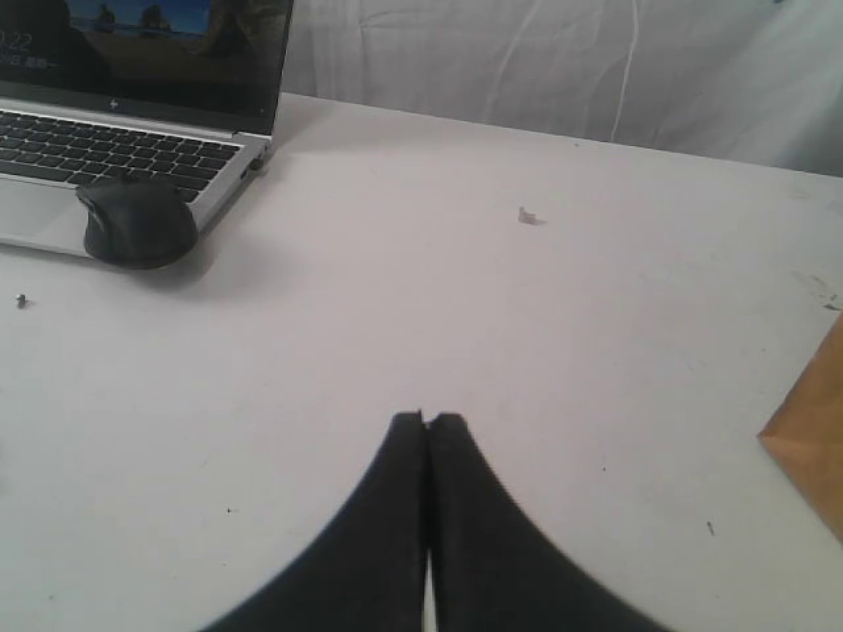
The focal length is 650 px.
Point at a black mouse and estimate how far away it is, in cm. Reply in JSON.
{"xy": [140, 223], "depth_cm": 42.1}
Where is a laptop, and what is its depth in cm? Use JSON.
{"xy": [131, 105], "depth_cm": 61.5}
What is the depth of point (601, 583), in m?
0.295
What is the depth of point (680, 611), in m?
0.287
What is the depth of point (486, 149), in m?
0.664
